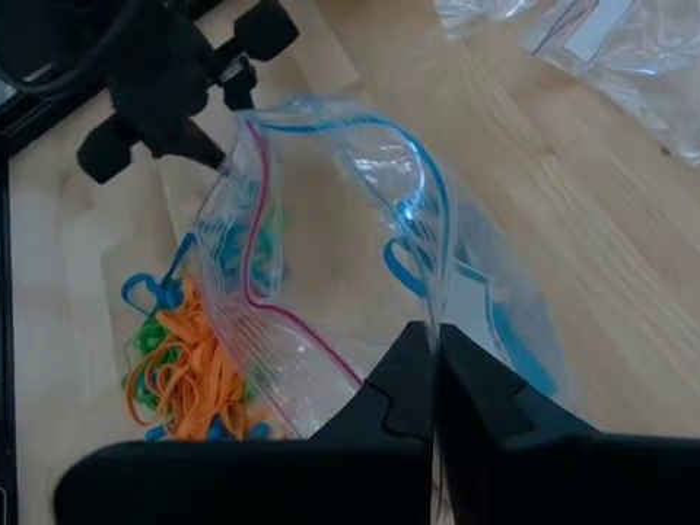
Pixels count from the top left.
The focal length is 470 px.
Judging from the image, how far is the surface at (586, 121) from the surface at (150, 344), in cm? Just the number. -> 35.0
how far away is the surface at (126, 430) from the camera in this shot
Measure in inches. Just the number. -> 14.9
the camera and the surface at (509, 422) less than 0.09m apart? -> Yes.
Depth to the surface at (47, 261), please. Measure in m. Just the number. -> 0.500
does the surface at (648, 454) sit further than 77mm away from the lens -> No.
